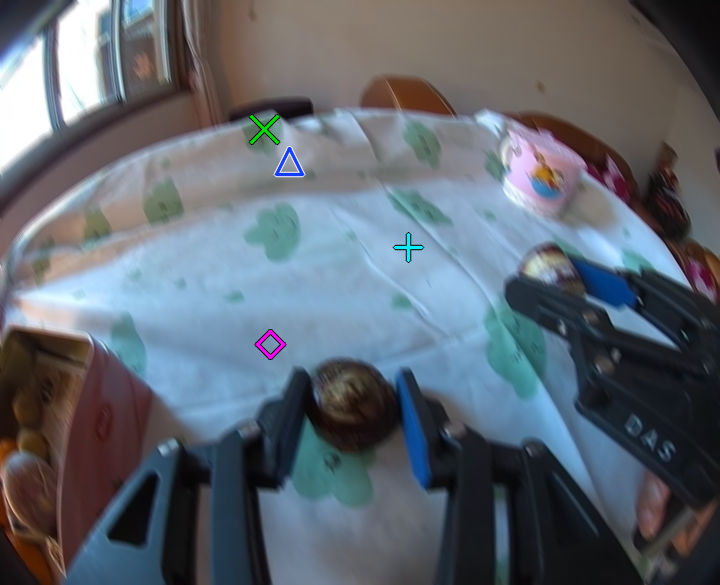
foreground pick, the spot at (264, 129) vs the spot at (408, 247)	the spot at (408, 247)
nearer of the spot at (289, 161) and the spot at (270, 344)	the spot at (270, 344)
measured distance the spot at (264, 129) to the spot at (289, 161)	56 millimetres
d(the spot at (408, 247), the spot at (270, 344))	113 millimetres
